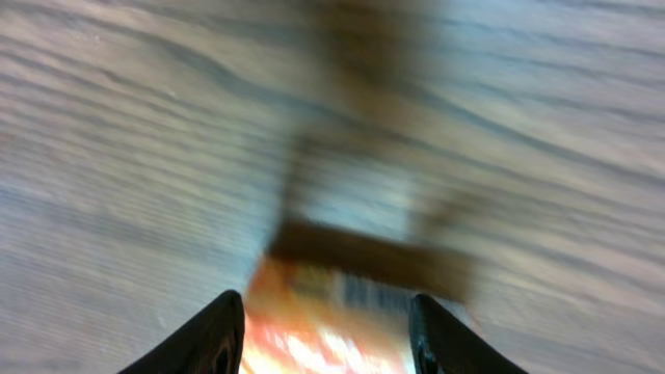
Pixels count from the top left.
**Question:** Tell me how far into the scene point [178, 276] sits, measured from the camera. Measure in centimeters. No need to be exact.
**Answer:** 13 cm from the camera.

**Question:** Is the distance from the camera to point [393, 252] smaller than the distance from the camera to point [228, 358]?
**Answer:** no

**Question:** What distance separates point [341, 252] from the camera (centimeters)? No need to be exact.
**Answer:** It's 11 cm away.

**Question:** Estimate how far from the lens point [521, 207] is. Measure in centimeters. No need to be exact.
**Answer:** About 10 cm from the camera.

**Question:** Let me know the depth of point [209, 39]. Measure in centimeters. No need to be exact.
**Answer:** Maybe 9 cm.

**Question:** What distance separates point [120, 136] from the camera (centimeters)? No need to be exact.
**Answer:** About 11 cm.

